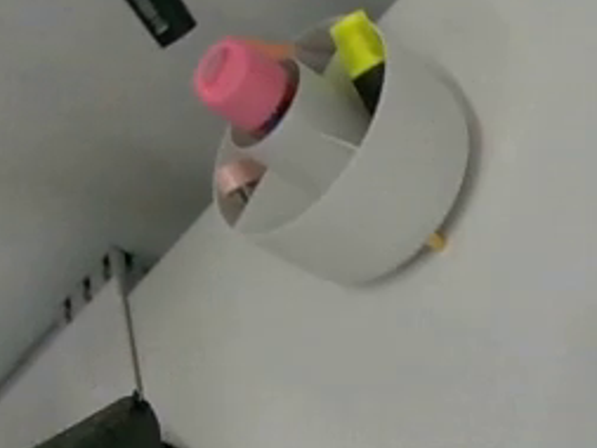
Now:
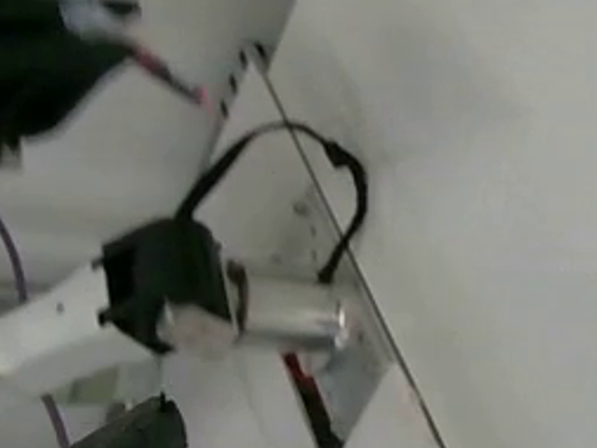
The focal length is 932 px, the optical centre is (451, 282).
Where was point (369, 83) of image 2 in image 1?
[240, 368]
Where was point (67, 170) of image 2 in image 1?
out of view
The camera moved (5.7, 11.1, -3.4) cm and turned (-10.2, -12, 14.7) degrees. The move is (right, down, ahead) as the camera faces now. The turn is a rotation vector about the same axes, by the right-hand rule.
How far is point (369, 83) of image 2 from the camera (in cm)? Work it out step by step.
In image 1: (240, 368)
Lens distortion: small
Without the rotation = (240, 368) rotated by (10.2, 12, -14.7) degrees = (444, 228)
Shift in y = 228 - 83 = 145 px
Pixels from centre = 228 - 282 = -54 px
Depth = (focal length * move down - pixels from centre * move ahead) / shift = (932 * 11.1 - (-54) * (-3.4)) / 145 = (10345.2 - 183.6) / 145 = 10161.6 / 145 = 70.1 cm
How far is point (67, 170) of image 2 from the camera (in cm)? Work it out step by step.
In image 1: out of view, so can't triangulate
Estimated depth ≈ 95.7 cm
